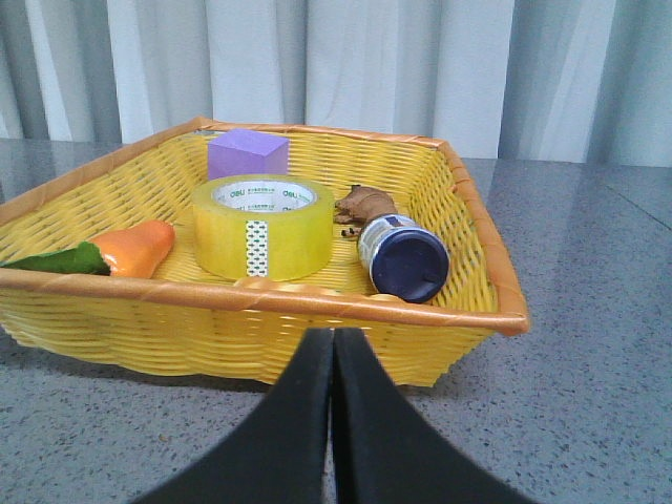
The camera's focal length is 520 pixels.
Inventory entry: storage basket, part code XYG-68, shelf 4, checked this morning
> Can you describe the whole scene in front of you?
A yellow basket with an orange-brown rim sits on a speckled grey surface, with a pale pleated curtain behind it. It holds a purple block, a round yellow object, an orange carrot-like item with a green end, a lumpy brown object and a dark blue cylinder. A dark pointed shape rises from the bottom of your view.
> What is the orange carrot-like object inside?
A yellow basket
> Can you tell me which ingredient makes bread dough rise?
Yeast
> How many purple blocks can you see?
One
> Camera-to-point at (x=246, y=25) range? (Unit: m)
0.680 meters
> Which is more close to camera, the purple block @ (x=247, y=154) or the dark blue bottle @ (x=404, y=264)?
the dark blue bottle
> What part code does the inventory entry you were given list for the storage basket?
XYG-68
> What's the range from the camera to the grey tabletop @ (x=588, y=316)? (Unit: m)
0.364 meters
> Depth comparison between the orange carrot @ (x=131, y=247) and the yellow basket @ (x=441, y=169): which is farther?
the yellow basket
